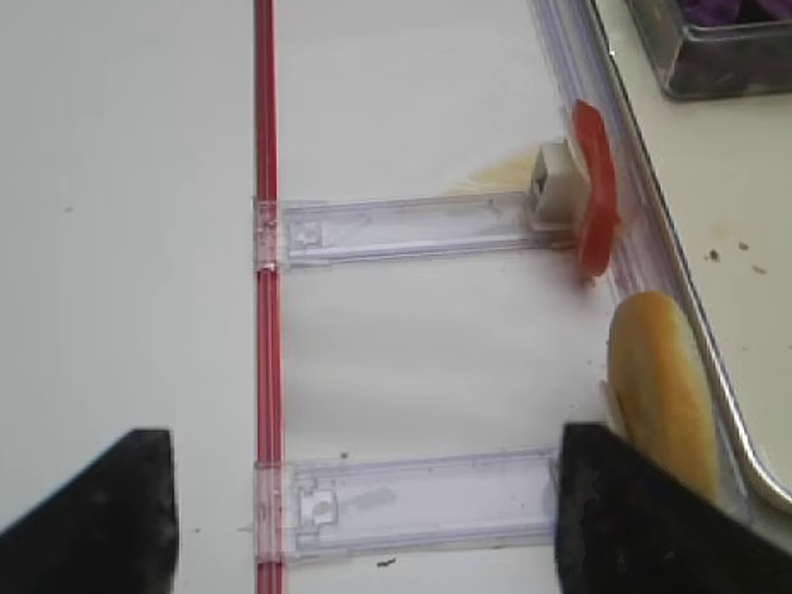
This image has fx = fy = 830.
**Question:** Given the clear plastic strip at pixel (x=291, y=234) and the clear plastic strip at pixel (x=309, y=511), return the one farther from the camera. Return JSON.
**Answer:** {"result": "clear plastic strip at pixel (x=291, y=234)"}

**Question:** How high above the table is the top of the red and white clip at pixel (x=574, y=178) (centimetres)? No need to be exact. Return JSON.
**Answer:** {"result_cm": 5}

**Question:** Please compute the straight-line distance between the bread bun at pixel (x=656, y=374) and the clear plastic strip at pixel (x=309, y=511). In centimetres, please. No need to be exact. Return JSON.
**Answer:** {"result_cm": 15}

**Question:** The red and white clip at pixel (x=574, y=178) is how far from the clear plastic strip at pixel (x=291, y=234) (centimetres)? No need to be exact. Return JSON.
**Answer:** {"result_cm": 14}

